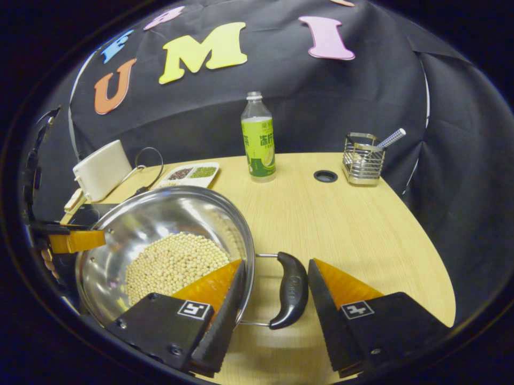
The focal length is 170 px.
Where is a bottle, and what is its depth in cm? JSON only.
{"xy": [255, 119], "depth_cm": 29.1}
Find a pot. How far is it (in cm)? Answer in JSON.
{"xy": [177, 209], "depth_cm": 22.0}
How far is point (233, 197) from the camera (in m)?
0.332
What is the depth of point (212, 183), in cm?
38.7
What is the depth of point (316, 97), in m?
0.470
